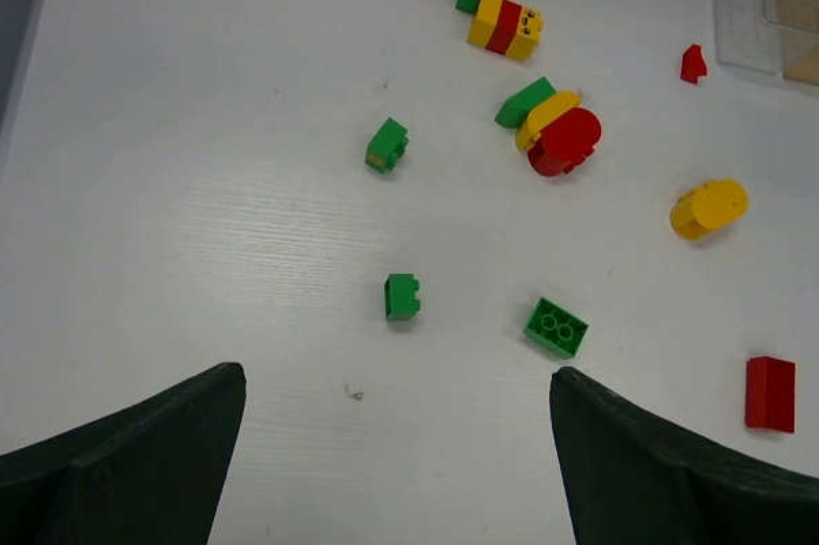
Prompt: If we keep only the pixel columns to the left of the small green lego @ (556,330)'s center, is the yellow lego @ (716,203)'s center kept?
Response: no

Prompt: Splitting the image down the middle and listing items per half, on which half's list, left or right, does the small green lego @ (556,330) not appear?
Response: left

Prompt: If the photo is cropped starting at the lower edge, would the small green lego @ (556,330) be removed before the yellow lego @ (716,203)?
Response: yes

